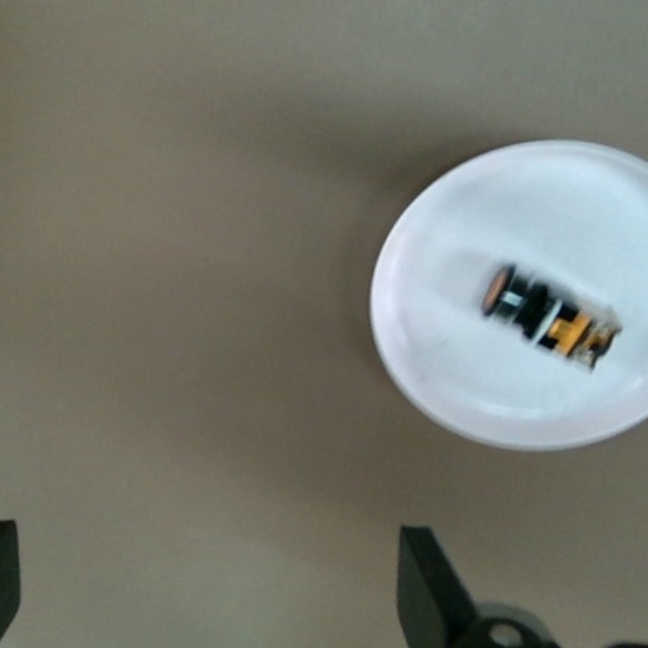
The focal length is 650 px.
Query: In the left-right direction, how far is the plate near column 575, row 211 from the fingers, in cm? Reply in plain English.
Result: Centering the tool tip on the plate near column 575, row 211 calls for a sideways translation of 18.4 centimeters right.
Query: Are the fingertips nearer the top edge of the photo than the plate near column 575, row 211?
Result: No.
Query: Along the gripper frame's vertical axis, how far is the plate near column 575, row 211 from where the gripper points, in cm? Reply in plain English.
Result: In the gripper frame, the vertical correction needed to align with the plate near column 575, row 211 is 8.8 centimeters up.
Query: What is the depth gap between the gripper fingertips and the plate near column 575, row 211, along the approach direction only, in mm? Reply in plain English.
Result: Along the gripper's pointing direction, the plate near column 575, row 211 lies ahead of the fingertips by 194 millimeters.
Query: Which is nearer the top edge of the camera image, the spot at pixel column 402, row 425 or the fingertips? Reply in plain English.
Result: The spot at pixel column 402, row 425 is nearer the top of the camera image than the fingertips.
